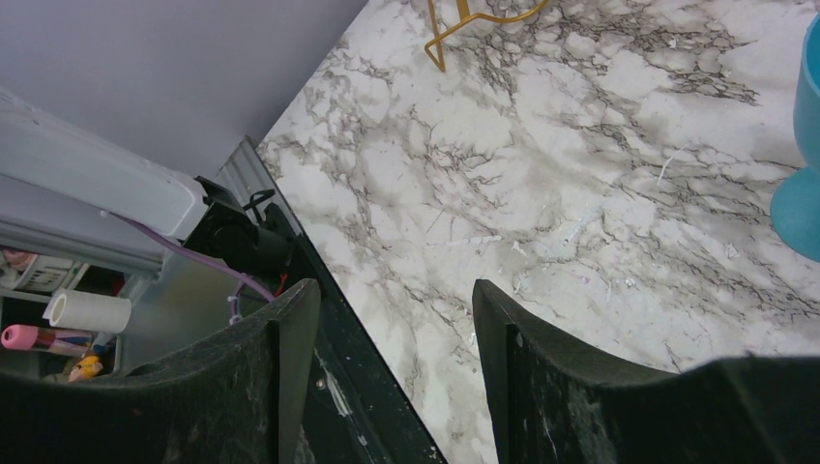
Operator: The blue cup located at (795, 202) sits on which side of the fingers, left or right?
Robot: right
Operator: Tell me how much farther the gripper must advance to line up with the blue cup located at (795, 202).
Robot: 11.5 centimetres
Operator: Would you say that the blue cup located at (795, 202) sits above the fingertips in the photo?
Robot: yes
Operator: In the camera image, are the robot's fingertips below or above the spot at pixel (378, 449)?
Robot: above
